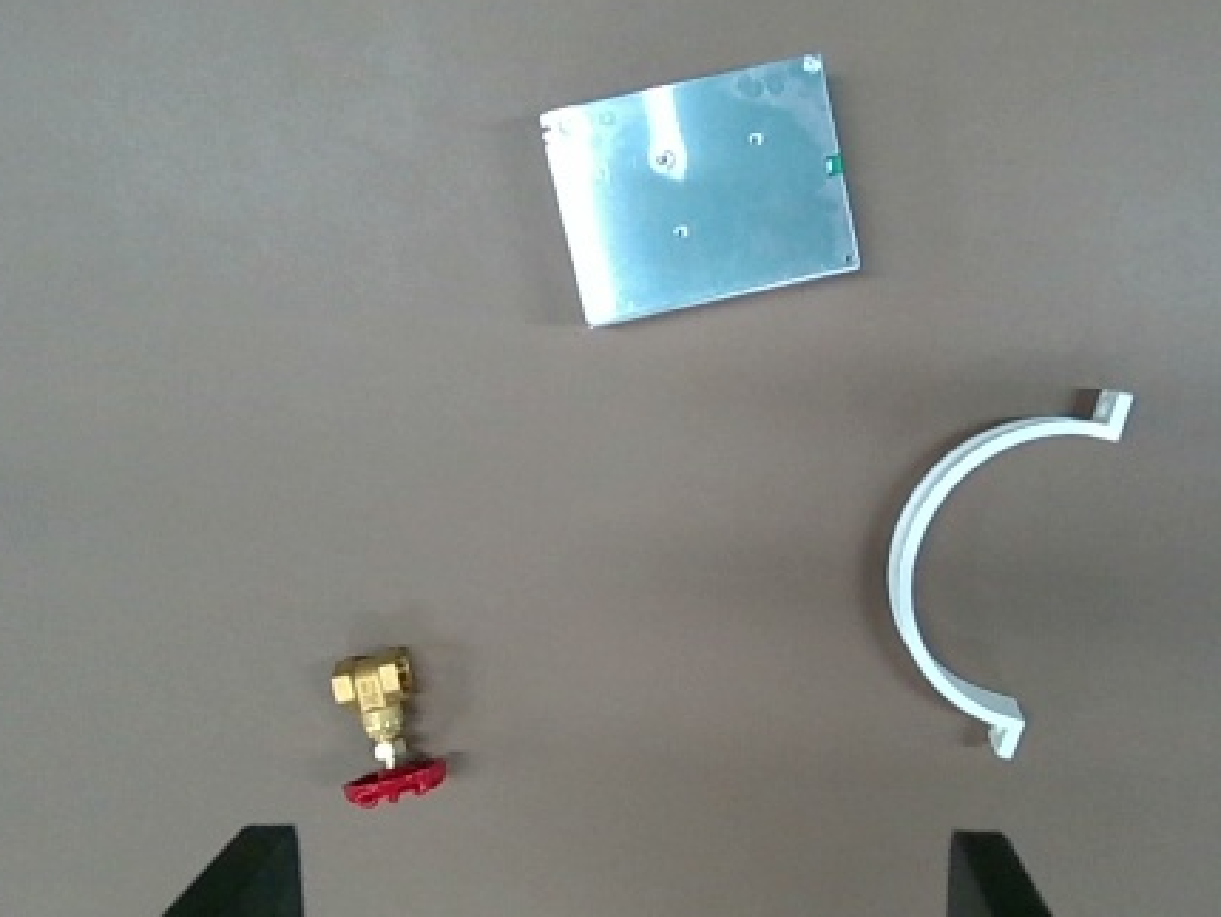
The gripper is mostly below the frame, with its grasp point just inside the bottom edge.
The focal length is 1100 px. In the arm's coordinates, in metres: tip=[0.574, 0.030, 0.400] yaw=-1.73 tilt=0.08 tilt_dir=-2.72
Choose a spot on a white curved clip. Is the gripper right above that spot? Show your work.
White curved clip: at (907, 566)
Where the gripper would land: (640, 476)
Gap right in the picture ~ 0.133 m
Gap up in the picture ~ -0.046 m
Picture right, in the arm's axes = (cos(yaw), sin(yaw)) = (cos(-1.73), sin(-1.73)) = (-0.159, -0.987)
Picture up, in the arm's axes = (-sin(yaw), cos(yaw)) = (0.987, -0.159)
Move = gap right * picture right + gap up * picture up = 0.133 * (-0.159, -0.987) + (-0.046) * (0.987, -0.159) = (-0.067, -0.124) m
New position = tip + move = (0.574, 0.030) + (-0.067, -0.124) = (0.507, -0.094) m
Distance to move = sqrt((-0.067)**2 + (-0.124)**2) = 0.141 m
Lined up (within 0.02 m)? 0.141 >= 0.02, so no
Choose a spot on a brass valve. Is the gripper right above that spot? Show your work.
Brass valve: at (376, 728)
Where the gripper would land: (640, 476)
Gap right in the picture ~ -0.138 m
Gap up in the picture ~ -0.124 m
Picture right, in the arm's axes = (cos(yaw), sin(yaw)) = (cos(-1.73), sin(-1.73)) = (-0.159, -0.987)
Picture up, in the arm's axes = (-sin(yaw), cos(yaw)) = (0.987, -0.159)
Move = gap right * picture right + gap up * picture up = -0.138 * (-0.159, -0.987) + (-0.124) * (0.987, -0.159) = (-0.100, 0.156) m
New position = tip + move = (0.574, 0.030) + (-0.100, 0.156) = (0.474, 0.186) m
Distance to move = sqrt((-0.100)**2 + 0.156**2) = 0.185 m
Lined up (within 0.02 m)? 0.185 >= 0.02, so no
